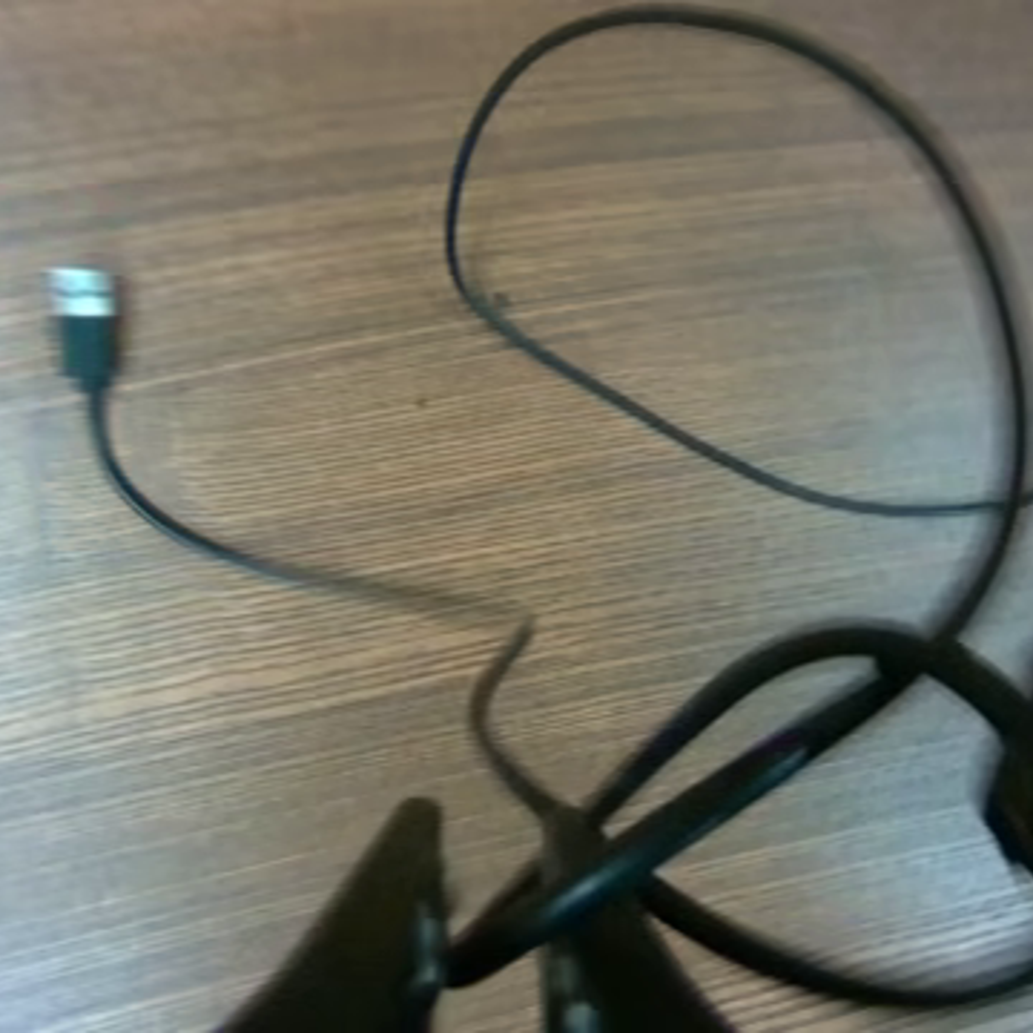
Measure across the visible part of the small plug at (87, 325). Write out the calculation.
True size: about 3.6 cm
Edge pixels: (82, 269), (93, 392)
Size in the image = sqrt((93 - 82)^2 + (392 - 269)^2) = 123 px
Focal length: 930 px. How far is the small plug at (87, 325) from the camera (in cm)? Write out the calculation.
Distance from the camera = focal length * true size / size in the image = 930 * 3.6 / 123 = 27.2 cm
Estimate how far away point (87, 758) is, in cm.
27.8
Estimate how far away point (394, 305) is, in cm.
28.5
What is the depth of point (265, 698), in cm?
28.6
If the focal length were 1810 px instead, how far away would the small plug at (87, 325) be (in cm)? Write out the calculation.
Distance from the camera = focal length * true size / size in the image = 1810 * 3.6 / 123 = 53.0 cm
